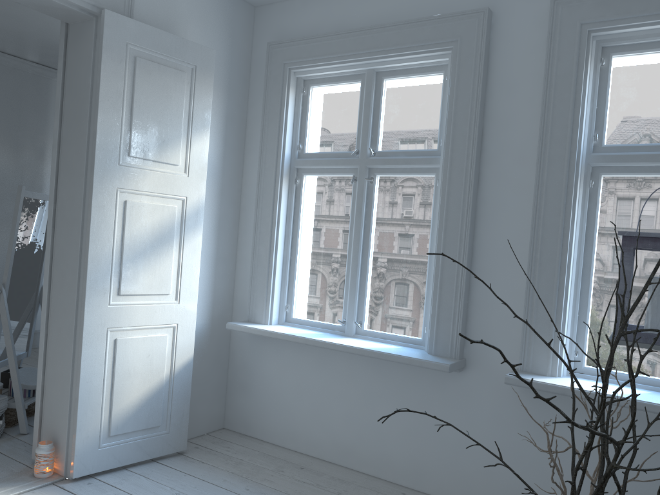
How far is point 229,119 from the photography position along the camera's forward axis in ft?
12.0

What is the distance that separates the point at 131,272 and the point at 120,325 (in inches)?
11.2

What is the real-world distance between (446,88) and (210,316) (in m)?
1.98

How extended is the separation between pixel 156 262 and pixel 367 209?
1.23 m

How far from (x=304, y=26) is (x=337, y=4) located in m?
0.25

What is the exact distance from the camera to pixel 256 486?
2965 mm

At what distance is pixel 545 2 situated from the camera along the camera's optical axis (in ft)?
9.12

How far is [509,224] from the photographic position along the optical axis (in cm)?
285

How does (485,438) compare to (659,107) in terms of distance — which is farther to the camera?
(485,438)

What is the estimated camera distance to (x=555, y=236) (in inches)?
105

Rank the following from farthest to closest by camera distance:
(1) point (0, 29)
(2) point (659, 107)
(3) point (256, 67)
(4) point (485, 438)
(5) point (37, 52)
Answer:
(5) point (37, 52)
(1) point (0, 29)
(3) point (256, 67)
(4) point (485, 438)
(2) point (659, 107)

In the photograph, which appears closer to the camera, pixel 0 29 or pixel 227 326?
pixel 227 326

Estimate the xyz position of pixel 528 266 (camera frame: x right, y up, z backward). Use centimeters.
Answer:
(95, -4, -273)

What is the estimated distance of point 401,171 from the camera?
3.24 metres

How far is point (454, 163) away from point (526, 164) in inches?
13.9

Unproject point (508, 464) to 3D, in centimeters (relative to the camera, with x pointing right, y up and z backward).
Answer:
(88, -102, -282)

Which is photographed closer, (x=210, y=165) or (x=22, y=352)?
(x=210, y=165)

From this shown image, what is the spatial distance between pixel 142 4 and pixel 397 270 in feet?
6.55

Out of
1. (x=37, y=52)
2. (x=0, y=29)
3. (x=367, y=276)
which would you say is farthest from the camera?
(x=37, y=52)

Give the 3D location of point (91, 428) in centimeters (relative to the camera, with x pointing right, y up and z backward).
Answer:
(-121, -87, -290)

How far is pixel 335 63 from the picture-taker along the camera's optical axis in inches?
133

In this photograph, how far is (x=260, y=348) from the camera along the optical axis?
12.1 feet

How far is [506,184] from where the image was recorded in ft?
9.39
